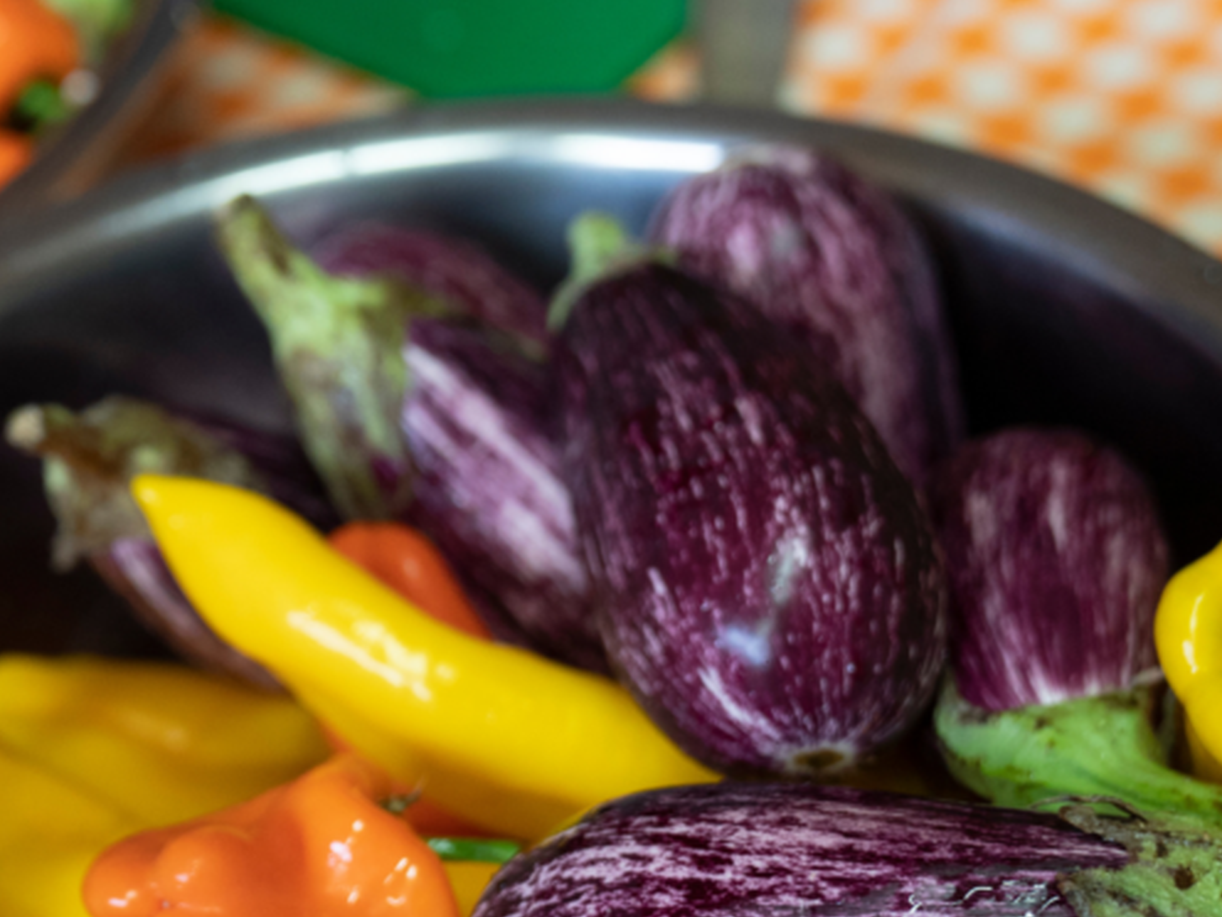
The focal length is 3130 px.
> What depth would a depth sensor at the camera report for the small orange pepper at (x=284, y=898), in metres? A rough figure will do. Digits only.
0.49
